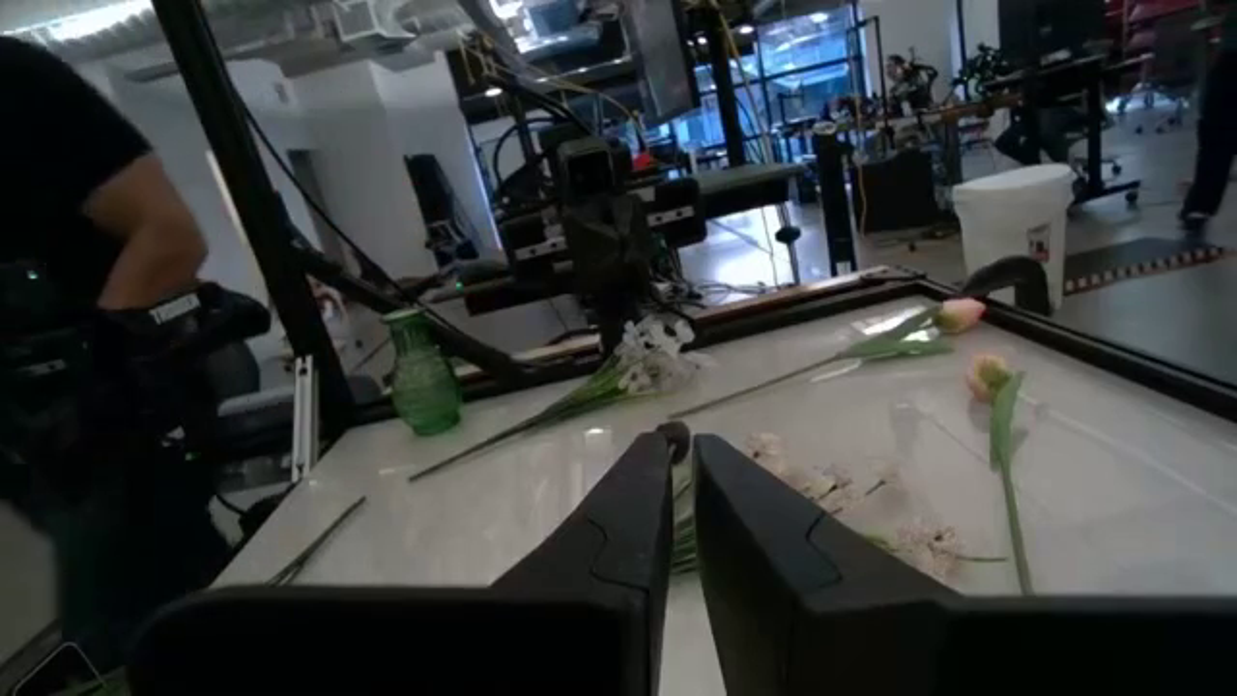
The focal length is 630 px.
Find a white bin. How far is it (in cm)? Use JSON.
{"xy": [1011, 205], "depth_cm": 263.5}
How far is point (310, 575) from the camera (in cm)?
46.7
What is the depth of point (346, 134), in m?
5.323
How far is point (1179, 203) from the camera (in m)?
3.896
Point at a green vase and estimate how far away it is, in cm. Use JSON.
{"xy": [422, 379], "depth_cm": 65.9}
